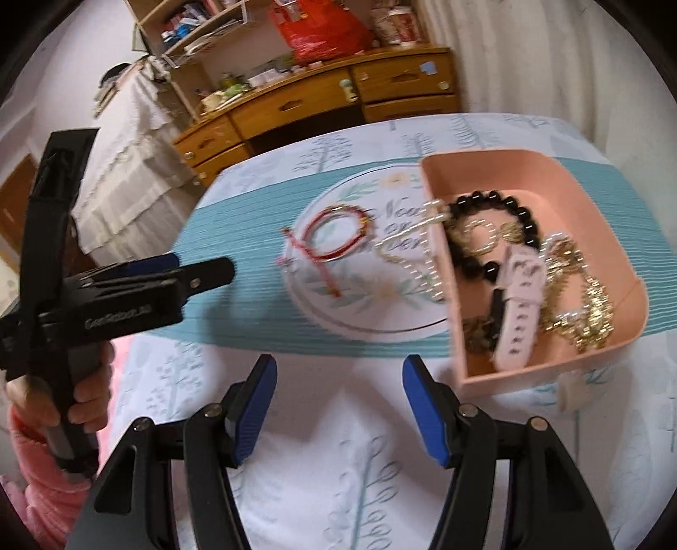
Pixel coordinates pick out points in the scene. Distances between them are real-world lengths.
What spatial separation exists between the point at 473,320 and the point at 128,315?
187mm

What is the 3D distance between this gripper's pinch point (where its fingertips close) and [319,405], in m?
0.045

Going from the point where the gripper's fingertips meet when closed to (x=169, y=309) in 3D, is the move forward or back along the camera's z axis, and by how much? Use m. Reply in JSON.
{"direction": "back", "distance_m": 0.029}

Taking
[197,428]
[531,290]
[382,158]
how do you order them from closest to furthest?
[197,428] → [531,290] → [382,158]

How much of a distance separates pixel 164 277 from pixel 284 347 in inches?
3.93

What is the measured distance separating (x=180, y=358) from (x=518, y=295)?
271 millimetres

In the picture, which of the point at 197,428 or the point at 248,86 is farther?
the point at 248,86

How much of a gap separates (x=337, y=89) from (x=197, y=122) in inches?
26.64

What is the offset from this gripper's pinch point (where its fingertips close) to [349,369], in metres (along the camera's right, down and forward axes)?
(0.005, 0.013, 0.030)

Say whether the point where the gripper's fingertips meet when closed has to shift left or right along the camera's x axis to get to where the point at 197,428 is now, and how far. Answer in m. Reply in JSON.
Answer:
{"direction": "left", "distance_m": 0.045}

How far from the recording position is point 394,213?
22.2 cm

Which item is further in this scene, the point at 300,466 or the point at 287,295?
the point at 287,295

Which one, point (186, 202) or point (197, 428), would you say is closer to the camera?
point (197, 428)

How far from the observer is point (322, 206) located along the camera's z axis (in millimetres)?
262

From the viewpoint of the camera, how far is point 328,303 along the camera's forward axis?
19.2 centimetres

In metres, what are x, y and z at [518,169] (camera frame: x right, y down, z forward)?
(0.159, -0.108, 0.171)

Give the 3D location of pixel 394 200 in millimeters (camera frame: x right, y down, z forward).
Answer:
(52, -86, 231)

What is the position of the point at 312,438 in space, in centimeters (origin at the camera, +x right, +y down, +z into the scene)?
(-1.6, 9.1, 14.2)

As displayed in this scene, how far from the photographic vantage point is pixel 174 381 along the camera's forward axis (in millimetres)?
201

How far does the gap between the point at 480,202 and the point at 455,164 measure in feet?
0.125

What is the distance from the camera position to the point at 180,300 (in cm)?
10.3

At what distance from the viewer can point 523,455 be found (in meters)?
0.053

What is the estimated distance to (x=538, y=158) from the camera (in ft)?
0.495

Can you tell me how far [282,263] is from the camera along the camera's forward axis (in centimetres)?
23.3

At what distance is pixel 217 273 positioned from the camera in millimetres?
151

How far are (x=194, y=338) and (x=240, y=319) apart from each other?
0.060 metres

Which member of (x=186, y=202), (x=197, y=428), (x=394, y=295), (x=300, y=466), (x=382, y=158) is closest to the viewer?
(x=197, y=428)
